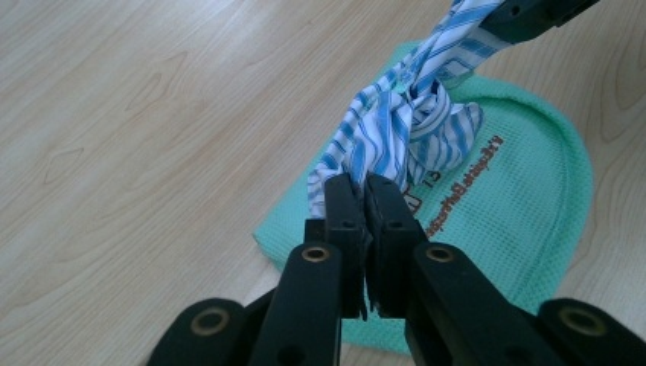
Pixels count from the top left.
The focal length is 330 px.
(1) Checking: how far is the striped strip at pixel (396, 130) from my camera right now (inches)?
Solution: 4.0
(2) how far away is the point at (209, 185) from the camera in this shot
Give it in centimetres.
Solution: 20.4
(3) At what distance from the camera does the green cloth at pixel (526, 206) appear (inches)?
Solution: 7.3
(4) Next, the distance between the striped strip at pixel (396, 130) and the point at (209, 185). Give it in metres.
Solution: 0.138
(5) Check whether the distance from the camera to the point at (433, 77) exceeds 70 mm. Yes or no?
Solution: yes
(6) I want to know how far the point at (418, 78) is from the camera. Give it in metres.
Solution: 0.104
